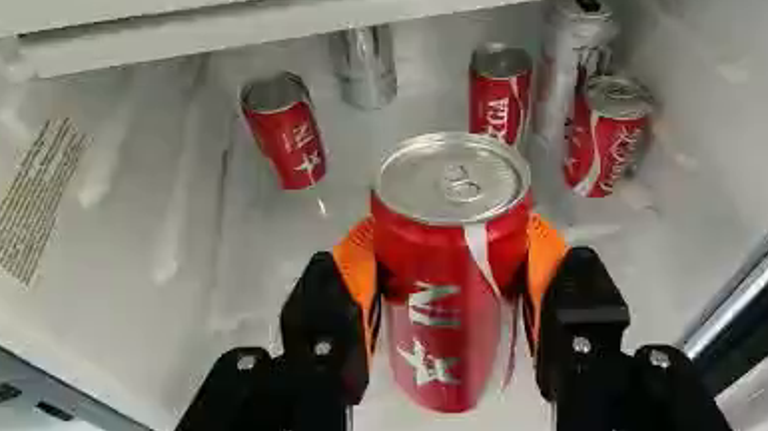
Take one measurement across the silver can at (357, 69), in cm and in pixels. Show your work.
Real size ≈ 6.3 cm
Edges: (333, 72), (393, 65)
Size in the image = √((393 − 333)² + (72 − 65)²) = 60 px
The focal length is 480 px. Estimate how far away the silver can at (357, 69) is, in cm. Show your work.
Distance from the camera = focal length × real size ÷ size in the image = 480 × 6.3 ÷ 60 = 50.4 cm
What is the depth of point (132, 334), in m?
0.276
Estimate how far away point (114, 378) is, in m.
0.253
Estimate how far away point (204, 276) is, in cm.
38.5
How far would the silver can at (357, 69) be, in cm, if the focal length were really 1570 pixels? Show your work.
Distance from the camera = focal length × real size ÷ size in the image = 1570 × 6.3 ÷ 60 = 164.8 cm
